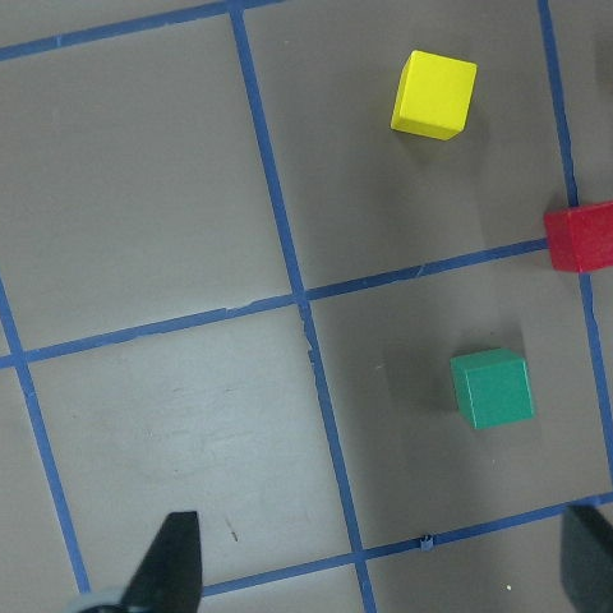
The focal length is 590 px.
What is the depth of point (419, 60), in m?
0.42
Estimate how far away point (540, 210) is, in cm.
50.0
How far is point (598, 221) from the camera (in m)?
0.45
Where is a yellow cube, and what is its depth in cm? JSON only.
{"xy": [436, 86], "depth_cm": 43.0}
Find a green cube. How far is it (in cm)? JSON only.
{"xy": [493, 390], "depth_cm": 46.7}
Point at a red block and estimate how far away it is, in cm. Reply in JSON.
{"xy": [591, 236], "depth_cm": 45.5}
